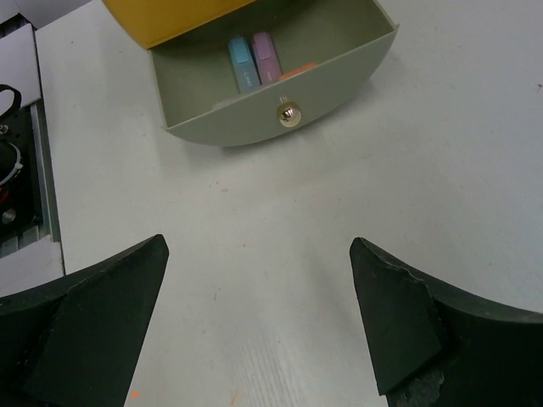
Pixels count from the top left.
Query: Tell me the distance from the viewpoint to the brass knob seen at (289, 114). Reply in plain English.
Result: 304 millimeters.
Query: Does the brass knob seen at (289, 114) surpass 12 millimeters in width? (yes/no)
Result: yes
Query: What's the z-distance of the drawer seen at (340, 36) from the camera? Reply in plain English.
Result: About 343 millimeters.
